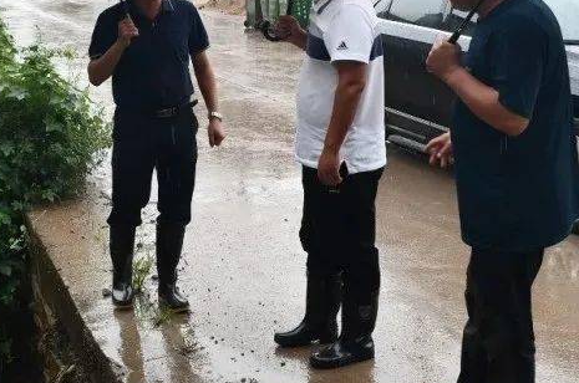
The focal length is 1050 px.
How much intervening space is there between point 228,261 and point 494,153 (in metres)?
2.63

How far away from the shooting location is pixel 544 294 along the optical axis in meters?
5.55

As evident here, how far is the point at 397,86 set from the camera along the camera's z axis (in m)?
8.21

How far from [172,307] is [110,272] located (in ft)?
1.78

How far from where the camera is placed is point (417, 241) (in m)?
6.42

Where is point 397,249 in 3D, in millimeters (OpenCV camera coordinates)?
(639, 343, 6272)

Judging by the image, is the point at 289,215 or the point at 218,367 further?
the point at 289,215

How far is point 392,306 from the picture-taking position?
5274 millimetres

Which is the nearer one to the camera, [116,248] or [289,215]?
[116,248]

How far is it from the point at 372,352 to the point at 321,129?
40.0 inches

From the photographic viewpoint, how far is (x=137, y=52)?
454cm

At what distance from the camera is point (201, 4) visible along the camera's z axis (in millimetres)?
27956

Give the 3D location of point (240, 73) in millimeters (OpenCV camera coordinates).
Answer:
(-662, -1596, 14203)

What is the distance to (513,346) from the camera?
358cm

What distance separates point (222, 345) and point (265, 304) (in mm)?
600

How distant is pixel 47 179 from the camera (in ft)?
20.8

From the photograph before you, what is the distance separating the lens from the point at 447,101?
7.64 metres

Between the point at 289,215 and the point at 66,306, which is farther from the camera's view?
the point at 289,215

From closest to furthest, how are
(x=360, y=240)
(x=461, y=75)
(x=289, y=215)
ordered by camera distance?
(x=461, y=75) → (x=360, y=240) → (x=289, y=215)

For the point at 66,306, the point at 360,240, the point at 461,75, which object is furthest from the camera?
the point at 66,306

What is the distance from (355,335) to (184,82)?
1.35 meters

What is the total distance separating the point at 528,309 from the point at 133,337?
1.84 m

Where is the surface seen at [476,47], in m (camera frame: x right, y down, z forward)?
(0.60, -0.46, 3.41)
